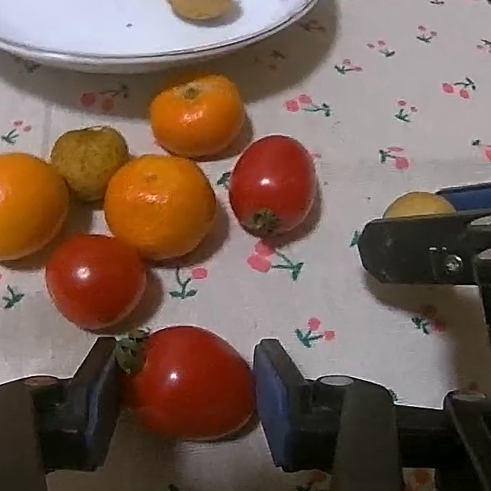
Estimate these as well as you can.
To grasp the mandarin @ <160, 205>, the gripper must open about 34 mm.
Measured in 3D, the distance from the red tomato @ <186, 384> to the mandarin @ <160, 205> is 60 mm.
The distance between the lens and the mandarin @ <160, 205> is 178 mm.
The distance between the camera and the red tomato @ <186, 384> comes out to 137 mm.
